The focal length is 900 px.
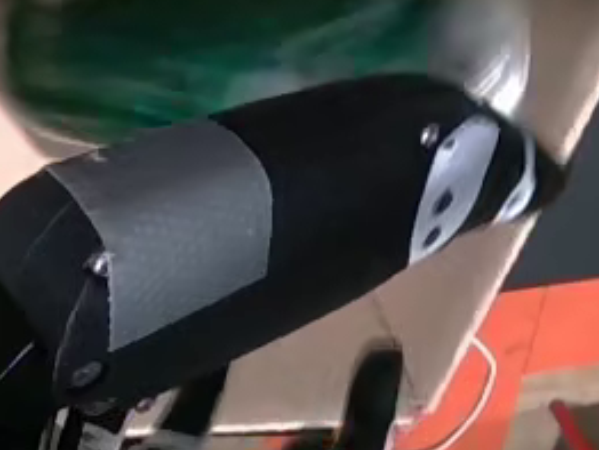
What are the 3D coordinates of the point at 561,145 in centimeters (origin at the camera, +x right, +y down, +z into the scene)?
(7.1, -2.2, 25.3)

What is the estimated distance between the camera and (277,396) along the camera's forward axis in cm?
31.1

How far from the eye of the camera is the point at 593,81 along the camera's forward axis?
24.0cm

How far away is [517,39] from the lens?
264mm

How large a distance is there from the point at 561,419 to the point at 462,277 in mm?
1517

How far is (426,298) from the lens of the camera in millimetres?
315

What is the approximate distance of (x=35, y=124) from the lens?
0.308 metres

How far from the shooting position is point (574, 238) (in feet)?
1.390

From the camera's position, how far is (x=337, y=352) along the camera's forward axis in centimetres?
32.8

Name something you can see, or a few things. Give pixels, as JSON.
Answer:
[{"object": "blurred can", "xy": [209, 39]}]

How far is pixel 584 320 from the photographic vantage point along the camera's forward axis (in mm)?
1553

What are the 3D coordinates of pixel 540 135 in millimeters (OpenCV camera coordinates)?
(67, -25, 260)
